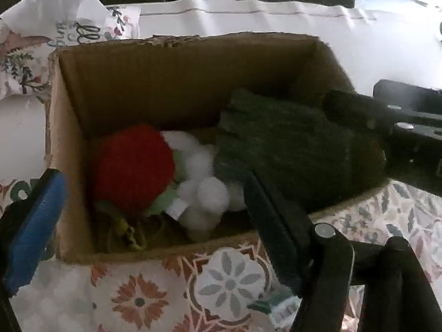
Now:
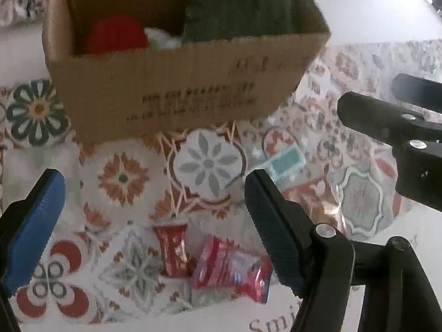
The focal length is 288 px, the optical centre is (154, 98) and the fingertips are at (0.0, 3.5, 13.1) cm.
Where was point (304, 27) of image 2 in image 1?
[366, 175]
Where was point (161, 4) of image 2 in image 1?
[188, 104]
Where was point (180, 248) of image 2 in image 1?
out of view
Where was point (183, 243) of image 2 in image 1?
out of view
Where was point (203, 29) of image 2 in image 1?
[241, 148]
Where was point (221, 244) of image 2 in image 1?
out of view
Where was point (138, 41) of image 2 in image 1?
[162, 167]
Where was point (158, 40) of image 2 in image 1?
[183, 150]
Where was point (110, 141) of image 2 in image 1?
[126, 262]
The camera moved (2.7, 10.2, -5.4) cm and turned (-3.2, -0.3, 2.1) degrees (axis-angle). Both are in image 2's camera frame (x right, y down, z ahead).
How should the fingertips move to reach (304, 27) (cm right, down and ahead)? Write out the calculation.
In image 1: (366, 175)
Lens distortion: too large to triangulate
Depth ≈ 24.0 cm
Right of the camera ≈ 14.2 cm
Down from the camera ≈ -6.7 cm
Offset = (right, down, depth) − fingertips = (14.2, -6.7, 24.0) − (0.0, 3.5, 13.1) = (14.2, -10.2, 10.9) cm
Would closing now pinch that exact spot? no
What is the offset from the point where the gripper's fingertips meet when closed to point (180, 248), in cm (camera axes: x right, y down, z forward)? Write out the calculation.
In image 1: out of view, so can't triangulate
Depth ≈ 24.3 cm
Right of the camera ≈ 2.5 cm
Down from the camera ≈ 14.1 cm
Offset = (right, down, depth) − fingertips = (2.5, 14.1, 24.3) − (0.0, 3.5, 13.1) = (2.5, 10.6, 11.2) cm
Would closing now pinch that exact spot? no
